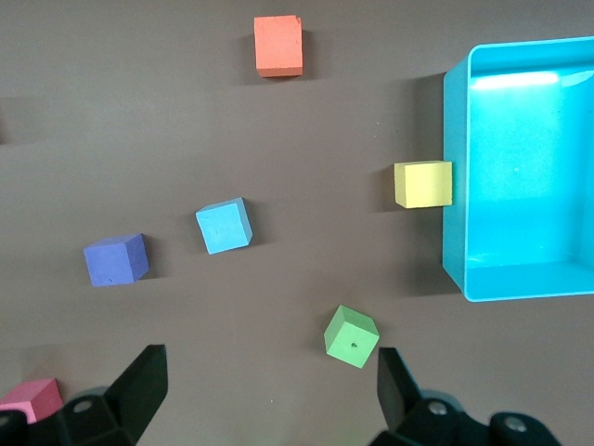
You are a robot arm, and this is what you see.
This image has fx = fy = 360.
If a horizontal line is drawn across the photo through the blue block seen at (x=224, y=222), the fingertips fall below it.
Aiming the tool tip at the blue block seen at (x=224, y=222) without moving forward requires 9.0 cm left and 2.3 cm up.
